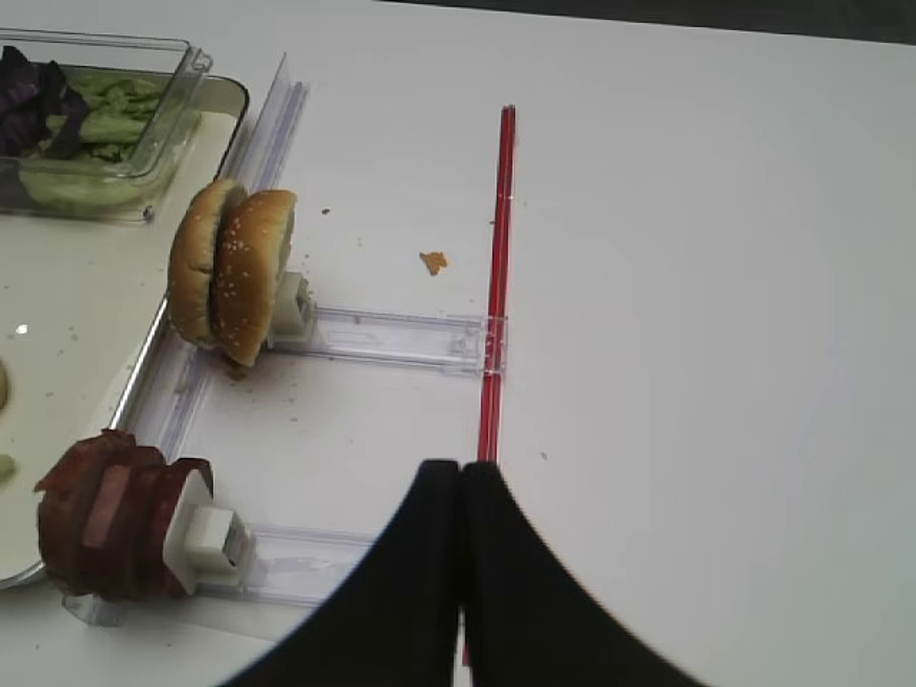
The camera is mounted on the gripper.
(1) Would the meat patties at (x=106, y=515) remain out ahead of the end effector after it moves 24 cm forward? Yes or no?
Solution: no
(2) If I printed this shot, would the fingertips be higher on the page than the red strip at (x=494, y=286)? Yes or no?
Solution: no
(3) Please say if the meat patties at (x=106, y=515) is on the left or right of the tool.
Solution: left
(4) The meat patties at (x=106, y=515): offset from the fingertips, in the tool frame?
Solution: left 13.9 cm / down 9.9 cm / forward 13.2 cm
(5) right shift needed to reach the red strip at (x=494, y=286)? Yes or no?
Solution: yes
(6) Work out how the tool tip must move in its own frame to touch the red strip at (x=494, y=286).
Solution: right 2.2 cm / down 6.6 cm / forward 31.6 cm
